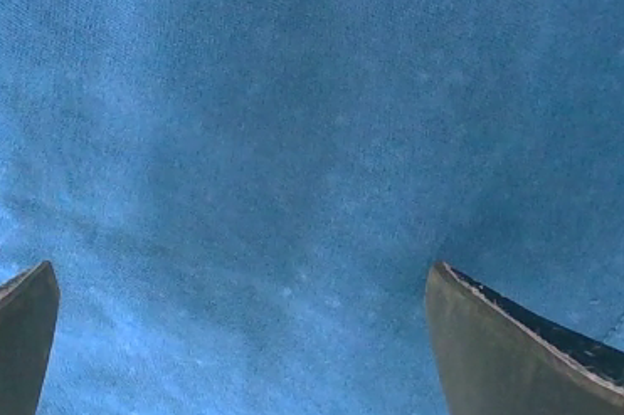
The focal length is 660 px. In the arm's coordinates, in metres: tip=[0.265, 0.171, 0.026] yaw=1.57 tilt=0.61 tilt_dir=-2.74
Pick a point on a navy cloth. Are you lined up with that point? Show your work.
Navy cloth: pixel (241, 56)
Where the gripper would land, going straight down: (256, 257)
Gap right in the picture ≈ -0.003 m
Gap up in the picture ≈ 0.050 m
Picture right, in the arm's axes = (cos(yaw), sin(yaw)) = (cos(1.57), sin(1.57)) = (0.001, 1.000)
Picture up, in the arm's axes = (-sin(yaw), cos(yaw)) = (-1.000, 0.001)
Move = gap right * picture right + gap up * picture up = -0.003 * (0.001, 1.000) + 0.050 * (-1.000, 0.001) = (-0.050, -0.003) m
New position = tip + move = (0.265, 0.171) + (-0.050, -0.003) = (0.215, 0.168) m
Distance to move = sqrt((-0.050)^2 + (-0.003)^2) = 0.050 m
Lined up (within 0.02 m)? 0.050 >= 0.02, so no
